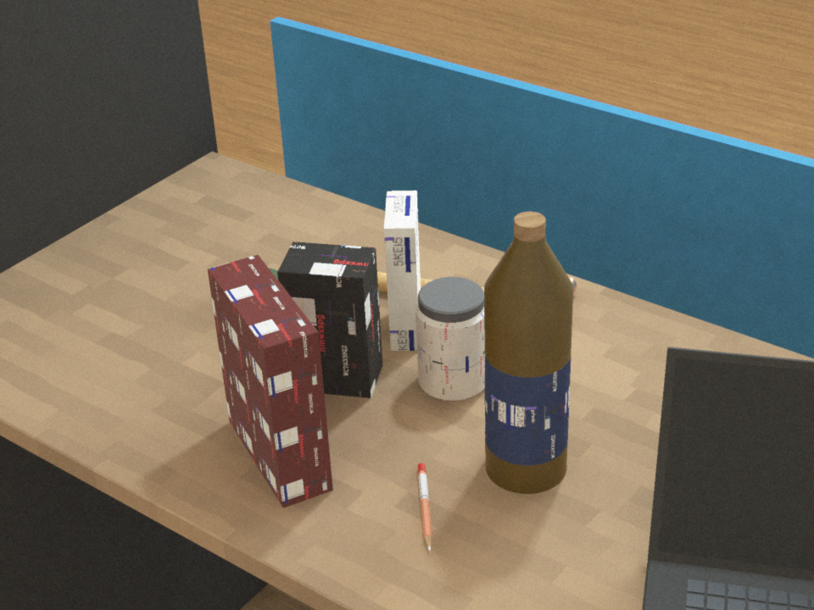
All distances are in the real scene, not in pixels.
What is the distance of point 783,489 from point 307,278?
55.0 cm

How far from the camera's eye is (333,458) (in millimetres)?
1480

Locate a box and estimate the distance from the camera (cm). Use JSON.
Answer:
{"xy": [272, 379], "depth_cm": 132.3}

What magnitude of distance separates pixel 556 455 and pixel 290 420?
281 millimetres

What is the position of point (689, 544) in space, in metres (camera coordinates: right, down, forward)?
(0.275, 0.233, 1.309)

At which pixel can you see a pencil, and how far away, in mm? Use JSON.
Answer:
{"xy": [425, 504], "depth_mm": 1402}

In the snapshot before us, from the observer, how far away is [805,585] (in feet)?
4.211

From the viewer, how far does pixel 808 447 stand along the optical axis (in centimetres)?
127.8

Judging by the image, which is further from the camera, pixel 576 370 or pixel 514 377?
pixel 576 370

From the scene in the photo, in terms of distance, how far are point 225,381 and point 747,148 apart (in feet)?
2.416

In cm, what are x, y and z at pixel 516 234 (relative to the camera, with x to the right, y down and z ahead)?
(10.5, -6.8, 128.2)

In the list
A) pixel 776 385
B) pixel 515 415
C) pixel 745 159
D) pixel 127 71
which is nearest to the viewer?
pixel 776 385

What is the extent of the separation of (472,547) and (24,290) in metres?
0.764

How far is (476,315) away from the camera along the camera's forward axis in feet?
4.930

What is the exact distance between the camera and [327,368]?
5.095 ft

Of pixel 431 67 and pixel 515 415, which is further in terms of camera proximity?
pixel 431 67

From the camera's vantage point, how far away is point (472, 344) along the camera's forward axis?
1511 mm

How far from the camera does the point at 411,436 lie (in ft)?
4.941

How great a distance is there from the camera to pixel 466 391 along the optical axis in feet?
5.066
